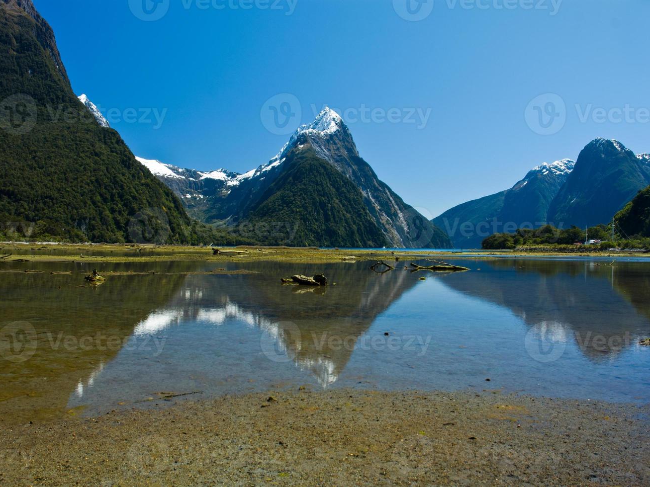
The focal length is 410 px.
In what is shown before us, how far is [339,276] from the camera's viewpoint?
4960 cm

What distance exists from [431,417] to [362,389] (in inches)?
90.3

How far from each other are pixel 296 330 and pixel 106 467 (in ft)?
38.6

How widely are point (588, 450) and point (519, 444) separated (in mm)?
1177

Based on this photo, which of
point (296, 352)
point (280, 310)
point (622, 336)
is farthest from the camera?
point (280, 310)

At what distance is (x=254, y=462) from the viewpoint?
692 centimetres

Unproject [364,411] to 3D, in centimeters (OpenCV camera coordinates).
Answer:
(89, 387, 934)

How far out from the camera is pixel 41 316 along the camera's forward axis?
19423 mm

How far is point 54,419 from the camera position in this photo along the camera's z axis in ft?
27.5

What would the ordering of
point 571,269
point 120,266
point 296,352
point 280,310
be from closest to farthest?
point 296,352 → point 280,310 → point 120,266 → point 571,269

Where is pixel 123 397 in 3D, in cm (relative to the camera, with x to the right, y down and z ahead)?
(-492, 378, 976)

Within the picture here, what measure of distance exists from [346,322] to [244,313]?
5.84 meters

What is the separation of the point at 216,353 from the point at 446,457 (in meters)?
9.10

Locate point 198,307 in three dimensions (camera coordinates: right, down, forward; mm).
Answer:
(-7407, 3796, 23545)

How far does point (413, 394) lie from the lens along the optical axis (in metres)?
10.6

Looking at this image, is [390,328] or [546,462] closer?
[546,462]

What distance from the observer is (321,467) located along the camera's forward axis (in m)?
6.83

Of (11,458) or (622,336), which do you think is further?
(622,336)

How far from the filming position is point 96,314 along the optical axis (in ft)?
66.5

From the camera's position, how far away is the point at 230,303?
25600 mm

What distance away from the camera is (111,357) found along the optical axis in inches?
516

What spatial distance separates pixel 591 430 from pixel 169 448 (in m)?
8.51

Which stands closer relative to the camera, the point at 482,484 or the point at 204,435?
the point at 482,484
